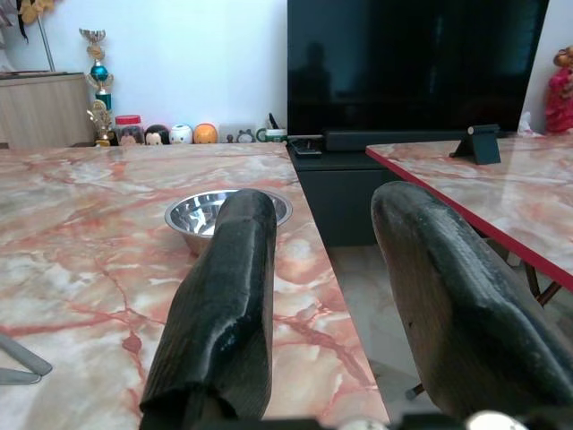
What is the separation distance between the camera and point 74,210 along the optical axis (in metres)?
0.553

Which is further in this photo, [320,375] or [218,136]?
[218,136]

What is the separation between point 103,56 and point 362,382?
1.619m

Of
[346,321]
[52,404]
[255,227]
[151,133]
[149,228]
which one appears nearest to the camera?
[255,227]

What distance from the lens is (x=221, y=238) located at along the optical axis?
0.238 ft

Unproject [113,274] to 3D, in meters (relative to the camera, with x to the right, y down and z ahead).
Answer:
(-0.182, 0.066, 0.385)

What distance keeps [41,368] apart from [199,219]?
222 millimetres

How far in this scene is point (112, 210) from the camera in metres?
0.547

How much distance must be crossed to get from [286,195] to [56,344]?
390mm

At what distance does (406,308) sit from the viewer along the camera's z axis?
0.086m

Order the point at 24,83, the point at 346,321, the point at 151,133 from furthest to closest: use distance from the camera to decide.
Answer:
1. the point at 151,133
2. the point at 24,83
3. the point at 346,321

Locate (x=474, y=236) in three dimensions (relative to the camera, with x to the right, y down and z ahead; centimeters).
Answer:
(3.8, 0.5, 7.0)

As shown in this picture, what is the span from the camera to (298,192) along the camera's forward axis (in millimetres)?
623

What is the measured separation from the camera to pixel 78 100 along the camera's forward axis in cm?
140.6

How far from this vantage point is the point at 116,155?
2.862 feet

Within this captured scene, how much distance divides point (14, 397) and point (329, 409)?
214 millimetres

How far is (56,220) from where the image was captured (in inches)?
20.39

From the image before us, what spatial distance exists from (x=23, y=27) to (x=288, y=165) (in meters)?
1.360

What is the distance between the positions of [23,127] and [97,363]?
42.94 inches

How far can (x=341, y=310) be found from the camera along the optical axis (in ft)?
1.087

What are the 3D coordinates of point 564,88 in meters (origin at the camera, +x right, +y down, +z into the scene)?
(1.177, -0.522, 1.488)

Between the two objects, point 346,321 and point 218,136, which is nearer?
point 346,321
